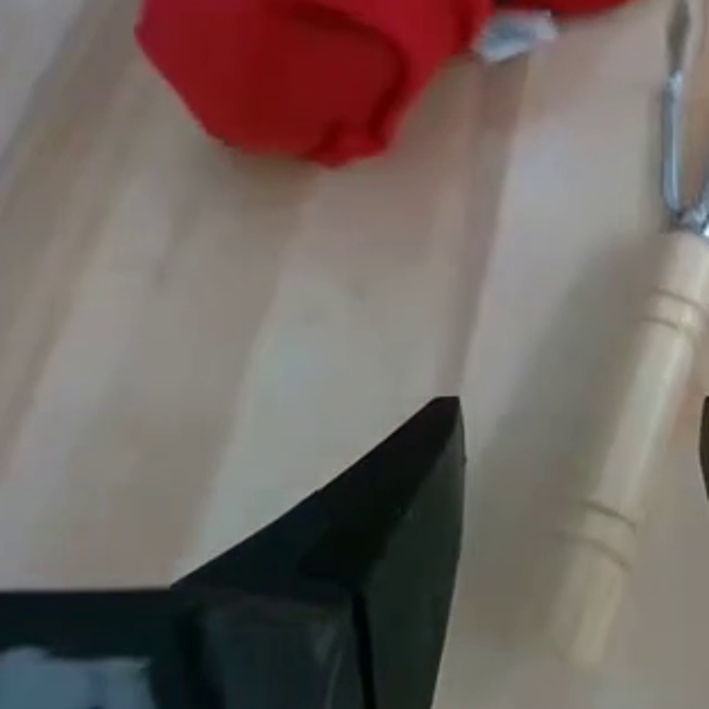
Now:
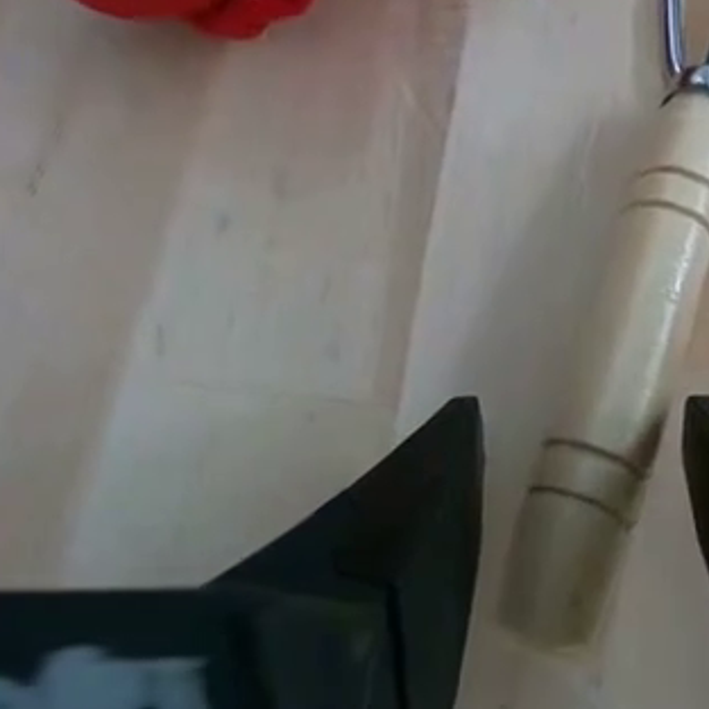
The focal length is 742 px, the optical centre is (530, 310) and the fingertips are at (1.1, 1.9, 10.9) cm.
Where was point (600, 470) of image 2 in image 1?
[604, 521]
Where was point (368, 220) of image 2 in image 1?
[426, 319]
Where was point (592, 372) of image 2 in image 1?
[600, 444]
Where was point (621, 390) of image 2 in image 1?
[622, 459]
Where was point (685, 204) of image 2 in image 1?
[675, 321]
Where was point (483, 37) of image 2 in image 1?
[521, 173]
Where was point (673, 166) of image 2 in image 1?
[667, 290]
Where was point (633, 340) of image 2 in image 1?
[631, 422]
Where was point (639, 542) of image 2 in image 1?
[634, 578]
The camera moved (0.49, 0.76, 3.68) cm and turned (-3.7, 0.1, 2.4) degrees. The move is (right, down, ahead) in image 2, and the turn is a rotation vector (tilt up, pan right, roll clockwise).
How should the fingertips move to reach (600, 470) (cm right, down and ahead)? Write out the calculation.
Same point in image 1: (604, 521)
Lens distortion: small
With the camera's turn undone = (604, 521) rotated by (3.7, -0.1, -2.4) degrees = (609, 467)
Parallax in x = 609 − 600 = 9 px, too small to triangulate
Depth ≈ 10.7 cm
Right of the camera = (x − centre x) × depth / focal length = (600 − 530) × 10.7 / 742 = 1.0 cm
Down from the camera = (y − centre y) × depth / focal length = (470 − 310) × 10.7 / 742 = 2.3 cm
From the fingertips = (right, down, depth) − fingertips = (1.0, 2.3, 10.7) − (1.1, 1.9, 10.9) = (-0.1, 0.4, -0.2) cm
Between the fingers? yes
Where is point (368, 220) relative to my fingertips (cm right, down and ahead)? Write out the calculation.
Same point in image 1: (426, 319)
Lens distortion: small
With the camera's turn undone = (426, 319) rotated by (3.7, -0.1, -2.4) degrees = (424, 275)
Parallax in x = 424 − 368 = 56 px
Pixels from centre = 424 − 530 = -106 px
Depth = (focal length × move right − pixels from centre × move ahead) / parallax = (742 × 0.49 − (-106) × 3.68) / 56 = (363.58 − (-390.08)) / 56 = 753.66 / 56 = 13.5 cm
Right of the camera = (x − centre x) × depth / focal length = (368 − 530) × 13.5 / 742 = -2.9 cm
Down from the camera = (y − centre y) × depth / focal length = (220 − 310) × 13.5 / 742 = -1.6 cm
From the fingertips = (right, down, depth) − fingertips = (-2.9, -1.6, 13.5) − (1.1, 1.9, 10.9) = (-4.0, -3.5, 2.6) cm
Between the fingers? no
